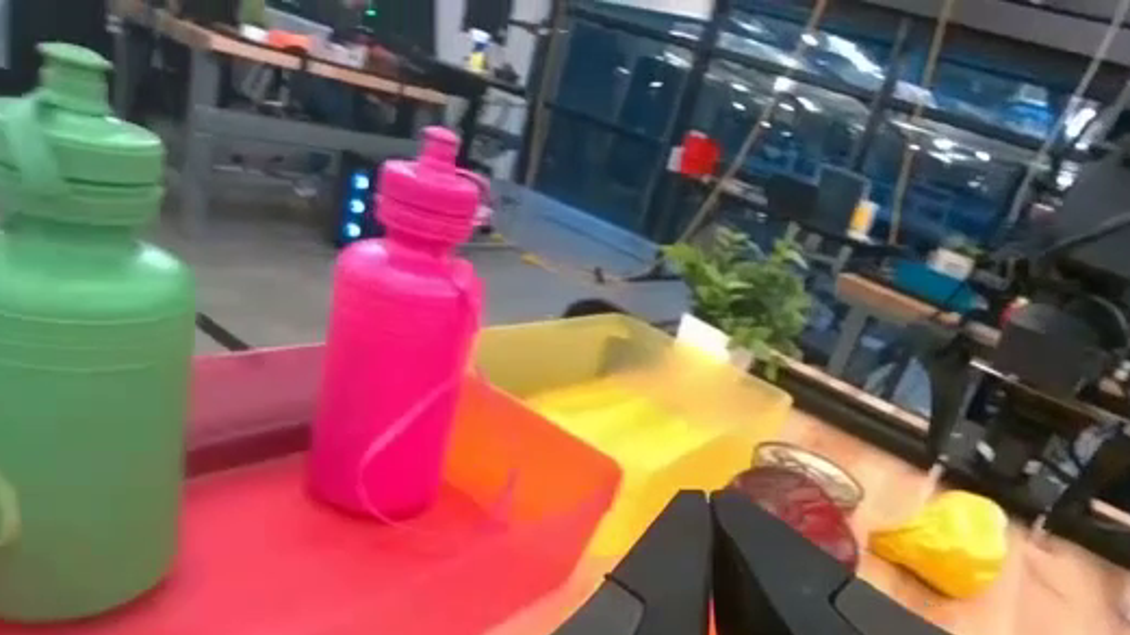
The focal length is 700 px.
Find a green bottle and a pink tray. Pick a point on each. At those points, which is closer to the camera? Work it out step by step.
Green bottle: pixel (70, 293), depth ~ 22.1 cm
Pink tray: pixel (302, 586), depth ~ 32.3 cm
Depths: 22.1 < 32.3
Closer: green bottle
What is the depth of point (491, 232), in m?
4.594
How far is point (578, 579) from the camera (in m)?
0.389
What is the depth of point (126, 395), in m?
0.240
